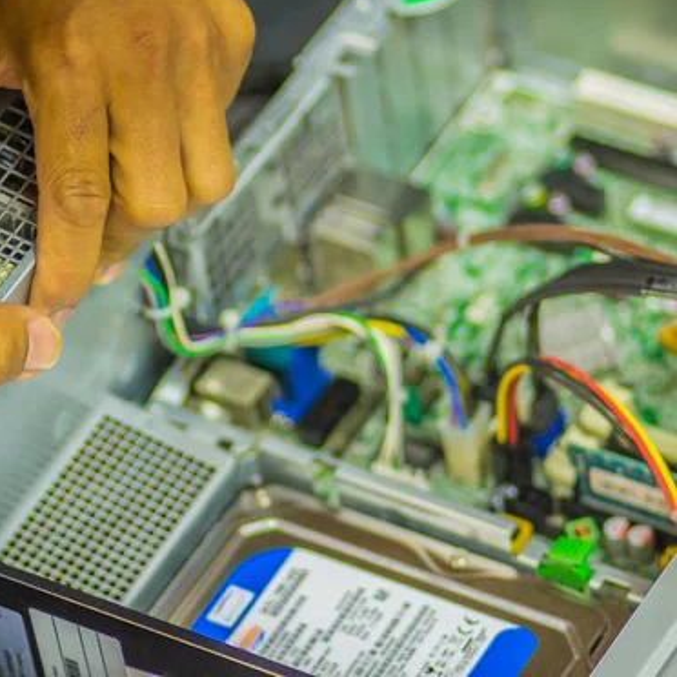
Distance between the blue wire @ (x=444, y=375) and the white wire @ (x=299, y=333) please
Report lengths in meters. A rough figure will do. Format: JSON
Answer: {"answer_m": 0.06}
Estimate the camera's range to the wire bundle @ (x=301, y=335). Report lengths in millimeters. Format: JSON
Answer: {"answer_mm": 822}
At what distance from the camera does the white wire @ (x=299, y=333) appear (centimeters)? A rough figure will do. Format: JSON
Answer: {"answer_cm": 82}
